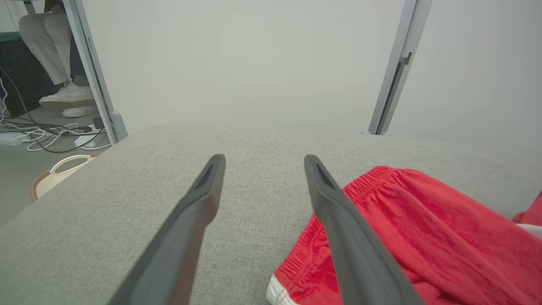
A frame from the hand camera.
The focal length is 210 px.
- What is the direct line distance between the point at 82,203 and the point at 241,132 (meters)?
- About 0.266 m
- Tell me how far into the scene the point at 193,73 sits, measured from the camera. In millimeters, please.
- About 727 mm
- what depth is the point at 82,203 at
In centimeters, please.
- About 25.5 cm
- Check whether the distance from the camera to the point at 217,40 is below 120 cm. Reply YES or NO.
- YES
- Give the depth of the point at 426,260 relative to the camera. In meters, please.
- About 0.171 m
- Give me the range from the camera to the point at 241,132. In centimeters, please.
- About 42.8 cm
